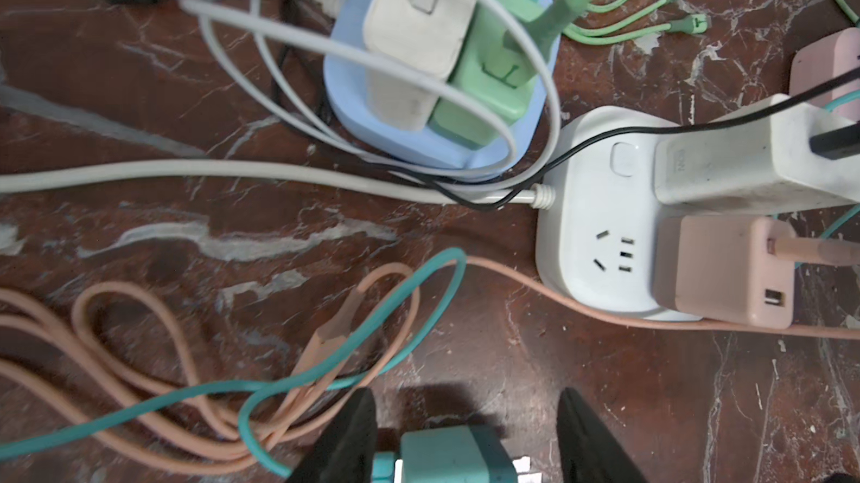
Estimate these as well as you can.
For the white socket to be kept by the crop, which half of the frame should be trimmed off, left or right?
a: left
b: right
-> a
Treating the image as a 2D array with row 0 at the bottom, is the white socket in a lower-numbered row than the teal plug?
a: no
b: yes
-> a
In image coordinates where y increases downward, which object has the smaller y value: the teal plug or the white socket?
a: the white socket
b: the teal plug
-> a
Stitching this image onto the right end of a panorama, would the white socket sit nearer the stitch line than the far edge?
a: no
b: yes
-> a
